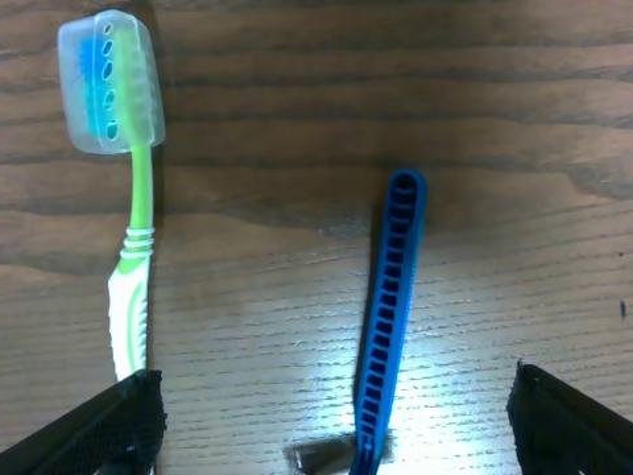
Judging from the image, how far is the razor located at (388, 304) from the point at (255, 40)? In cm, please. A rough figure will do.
About 9 centimetres.
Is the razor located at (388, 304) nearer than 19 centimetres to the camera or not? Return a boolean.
True
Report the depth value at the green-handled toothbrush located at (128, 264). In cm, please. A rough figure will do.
About 13 centimetres from the camera.
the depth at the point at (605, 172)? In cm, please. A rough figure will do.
It's 13 centimetres away.
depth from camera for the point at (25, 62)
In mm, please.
Looks like 131 millimetres.
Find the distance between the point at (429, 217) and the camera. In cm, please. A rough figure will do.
Its depth is about 13 centimetres.
